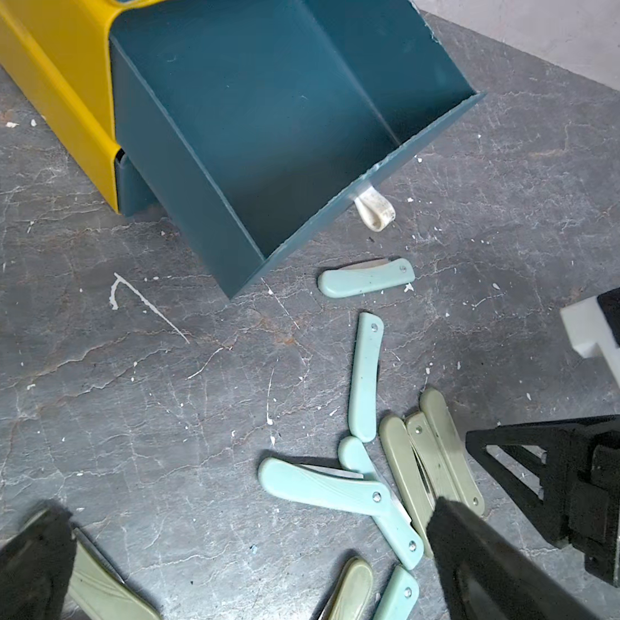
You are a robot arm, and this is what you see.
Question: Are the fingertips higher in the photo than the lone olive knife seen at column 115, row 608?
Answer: Yes.

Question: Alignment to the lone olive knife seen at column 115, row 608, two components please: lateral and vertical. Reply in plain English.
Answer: Needs 7.9 centimetres left and 14.3 centimetres down to point at the lone olive knife seen at column 115, row 608.

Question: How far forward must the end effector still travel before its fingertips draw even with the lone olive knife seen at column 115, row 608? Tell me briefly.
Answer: 5.7 centimetres along the approach axis.

